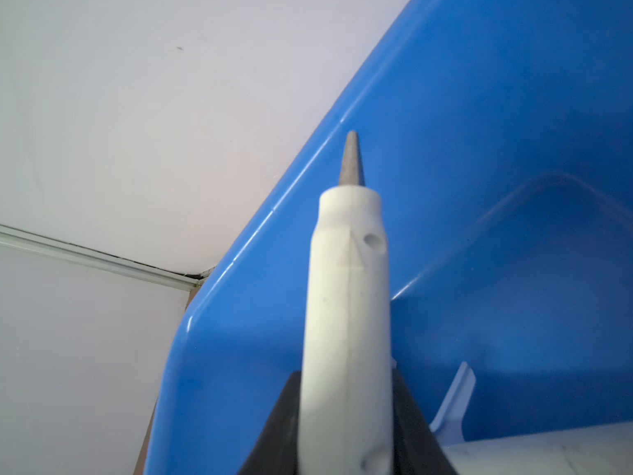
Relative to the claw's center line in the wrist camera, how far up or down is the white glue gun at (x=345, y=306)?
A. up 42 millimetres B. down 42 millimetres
A. up 42 millimetres
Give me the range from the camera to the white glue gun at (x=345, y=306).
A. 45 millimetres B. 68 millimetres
B. 68 millimetres
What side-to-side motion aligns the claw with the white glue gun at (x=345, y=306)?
right 3 millimetres
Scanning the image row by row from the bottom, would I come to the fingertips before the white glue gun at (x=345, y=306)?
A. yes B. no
A. yes
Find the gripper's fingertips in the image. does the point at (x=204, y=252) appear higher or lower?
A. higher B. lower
A. higher
